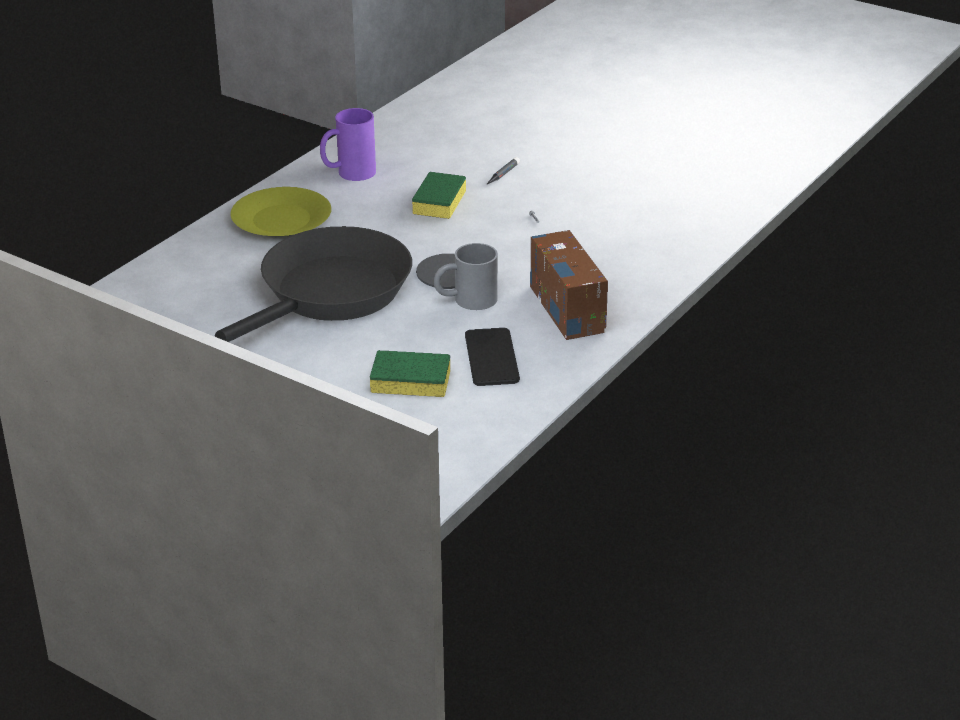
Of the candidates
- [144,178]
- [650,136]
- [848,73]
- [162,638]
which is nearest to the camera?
[162,638]

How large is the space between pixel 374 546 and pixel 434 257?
665mm

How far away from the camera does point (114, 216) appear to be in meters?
4.297

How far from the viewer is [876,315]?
3904 mm

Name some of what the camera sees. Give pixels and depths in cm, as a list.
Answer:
- sponge (439,195): 295.1 cm
- marker (504,170): 306.5 cm

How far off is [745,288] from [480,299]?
56.88 inches

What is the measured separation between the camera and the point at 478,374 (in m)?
2.546

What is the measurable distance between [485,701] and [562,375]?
670 millimetres

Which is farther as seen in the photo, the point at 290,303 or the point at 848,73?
the point at 848,73

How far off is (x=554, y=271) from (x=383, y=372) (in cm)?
31.7

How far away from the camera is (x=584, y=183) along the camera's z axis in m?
3.048

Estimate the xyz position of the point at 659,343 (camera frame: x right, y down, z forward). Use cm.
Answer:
(39.6, -3.6, 381.5)

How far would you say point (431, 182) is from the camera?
2.990 meters

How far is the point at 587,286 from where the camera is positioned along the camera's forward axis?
2592mm

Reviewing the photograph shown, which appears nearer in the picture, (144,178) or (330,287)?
(330,287)

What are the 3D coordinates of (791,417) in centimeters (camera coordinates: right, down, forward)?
(64.5, 11.9, 358.4)

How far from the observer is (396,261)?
278.9 cm

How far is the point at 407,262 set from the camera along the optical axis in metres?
2.755
